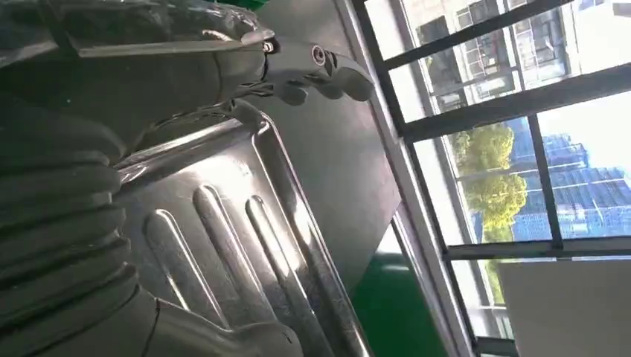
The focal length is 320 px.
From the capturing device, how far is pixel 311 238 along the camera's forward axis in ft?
0.990

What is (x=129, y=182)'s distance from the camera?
183 millimetres

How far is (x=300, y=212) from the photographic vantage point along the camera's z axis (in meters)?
0.298

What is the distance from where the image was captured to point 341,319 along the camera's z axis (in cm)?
31.3
